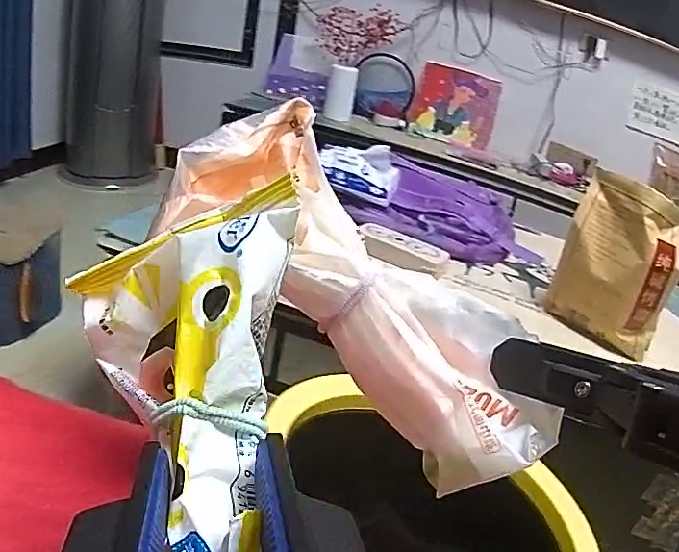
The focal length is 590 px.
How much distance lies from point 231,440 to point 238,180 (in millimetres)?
104

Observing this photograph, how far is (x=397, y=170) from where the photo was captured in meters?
1.134

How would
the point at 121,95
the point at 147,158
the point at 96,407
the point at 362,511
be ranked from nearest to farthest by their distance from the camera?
1. the point at 362,511
2. the point at 96,407
3. the point at 121,95
4. the point at 147,158

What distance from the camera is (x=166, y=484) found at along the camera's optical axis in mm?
101

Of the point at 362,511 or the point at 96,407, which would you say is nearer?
the point at 362,511

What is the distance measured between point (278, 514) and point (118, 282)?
0.076 metres

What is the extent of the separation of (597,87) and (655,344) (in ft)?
4.407

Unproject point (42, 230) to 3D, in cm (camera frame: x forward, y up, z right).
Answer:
(125.7, 11.6, -68.4)

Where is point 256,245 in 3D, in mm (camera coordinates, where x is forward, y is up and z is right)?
(133, 7, -19)

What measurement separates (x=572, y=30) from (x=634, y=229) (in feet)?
4.691

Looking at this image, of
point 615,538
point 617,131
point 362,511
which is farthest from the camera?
point 617,131

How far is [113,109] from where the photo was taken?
2172 mm

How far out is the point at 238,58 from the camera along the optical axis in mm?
2332

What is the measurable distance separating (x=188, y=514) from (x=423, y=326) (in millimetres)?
123

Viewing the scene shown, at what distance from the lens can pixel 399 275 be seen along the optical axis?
215mm

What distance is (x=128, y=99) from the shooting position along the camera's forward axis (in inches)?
85.92

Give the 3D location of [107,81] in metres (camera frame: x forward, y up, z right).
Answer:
(2.111, 0.784, -0.874)

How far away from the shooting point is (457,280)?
0.963m

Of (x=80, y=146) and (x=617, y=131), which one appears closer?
(x=617, y=131)

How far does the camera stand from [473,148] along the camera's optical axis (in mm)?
2016

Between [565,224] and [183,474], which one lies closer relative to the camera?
[183,474]

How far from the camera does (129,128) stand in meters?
2.242

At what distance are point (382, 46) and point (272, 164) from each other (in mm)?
2078
